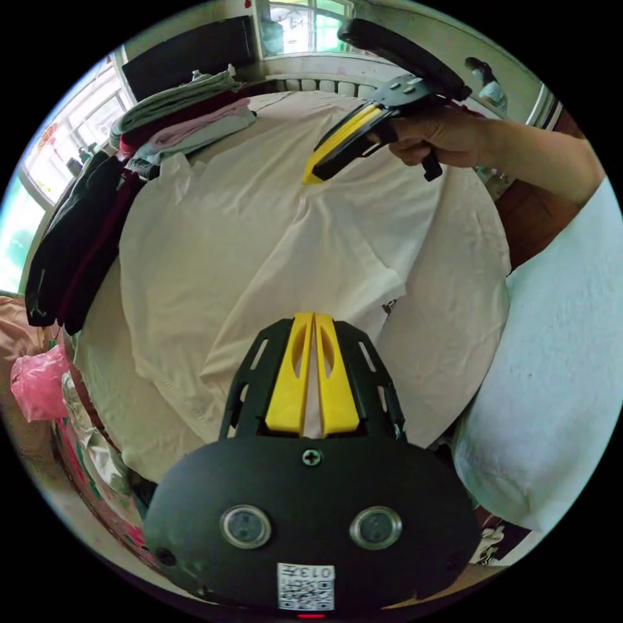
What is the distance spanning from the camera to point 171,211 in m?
0.26

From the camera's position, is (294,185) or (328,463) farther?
(294,185)

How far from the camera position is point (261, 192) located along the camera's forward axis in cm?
26.9

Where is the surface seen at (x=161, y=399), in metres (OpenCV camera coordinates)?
(-0.225, 0.121, 0.195)

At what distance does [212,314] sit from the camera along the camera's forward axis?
221 millimetres

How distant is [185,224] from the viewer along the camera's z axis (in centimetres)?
25.6

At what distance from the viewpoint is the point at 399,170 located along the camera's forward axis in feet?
0.93

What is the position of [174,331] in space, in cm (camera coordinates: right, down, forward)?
(-19.9, 2.0, 21.4)

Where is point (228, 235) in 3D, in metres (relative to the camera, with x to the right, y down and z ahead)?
(-0.132, -0.125, 0.249)

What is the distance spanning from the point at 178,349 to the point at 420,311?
33.7cm

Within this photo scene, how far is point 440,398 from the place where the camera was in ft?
0.66

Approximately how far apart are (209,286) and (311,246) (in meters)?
0.15

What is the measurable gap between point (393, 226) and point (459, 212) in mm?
199

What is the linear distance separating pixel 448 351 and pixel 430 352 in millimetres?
32

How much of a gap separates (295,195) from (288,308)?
0.20 m

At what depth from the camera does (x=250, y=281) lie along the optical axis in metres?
0.23

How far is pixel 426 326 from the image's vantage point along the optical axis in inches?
8.74

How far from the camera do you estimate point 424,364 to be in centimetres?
21.1

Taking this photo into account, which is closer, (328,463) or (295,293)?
(328,463)

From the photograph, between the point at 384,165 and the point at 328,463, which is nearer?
the point at 328,463

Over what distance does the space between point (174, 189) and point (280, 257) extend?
0.33 meters
